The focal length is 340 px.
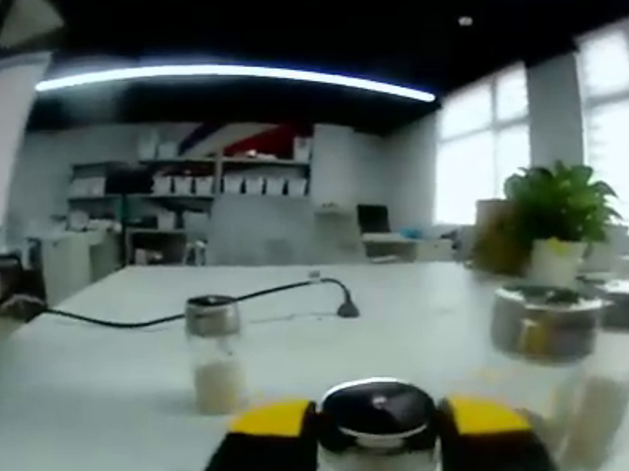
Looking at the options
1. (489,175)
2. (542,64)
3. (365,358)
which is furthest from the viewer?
(489,175)

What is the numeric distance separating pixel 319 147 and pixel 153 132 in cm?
271.4

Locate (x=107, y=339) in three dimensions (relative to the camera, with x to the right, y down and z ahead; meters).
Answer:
(-0.279, 0.127, 0.360)

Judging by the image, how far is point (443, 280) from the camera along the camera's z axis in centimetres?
85.0

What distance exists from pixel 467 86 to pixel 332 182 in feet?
8.528

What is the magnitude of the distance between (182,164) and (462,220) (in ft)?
13.476

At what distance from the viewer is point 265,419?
9.5 cm

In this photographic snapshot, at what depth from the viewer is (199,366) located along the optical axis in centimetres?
23.6

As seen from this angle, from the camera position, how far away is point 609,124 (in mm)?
1695

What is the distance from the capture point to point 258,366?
1.071 feet

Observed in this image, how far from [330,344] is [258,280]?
46.5 cm

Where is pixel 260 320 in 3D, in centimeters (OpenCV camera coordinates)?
(-8.5, 12.7, 49.3)

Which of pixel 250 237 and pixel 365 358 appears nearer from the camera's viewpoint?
pixel 365 358

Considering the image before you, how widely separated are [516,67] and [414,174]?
2334 mm

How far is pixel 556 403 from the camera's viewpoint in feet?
0.332

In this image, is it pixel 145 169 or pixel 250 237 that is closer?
pixel 250 237

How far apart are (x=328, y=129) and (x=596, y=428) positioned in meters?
5.564

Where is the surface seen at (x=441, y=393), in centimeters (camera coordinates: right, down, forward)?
(11.1, 14.4, 26.0)

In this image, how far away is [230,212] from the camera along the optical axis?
146.1 cm

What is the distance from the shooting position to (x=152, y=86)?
4529 millimetres

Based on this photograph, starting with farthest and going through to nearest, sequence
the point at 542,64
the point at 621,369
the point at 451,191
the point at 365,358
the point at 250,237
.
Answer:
the point at 451,191, the point at 542,64, the point at 250,237, the point at 365,358, the point at 621,369

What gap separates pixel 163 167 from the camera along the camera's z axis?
15.636 feet

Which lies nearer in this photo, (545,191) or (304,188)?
(545,191)
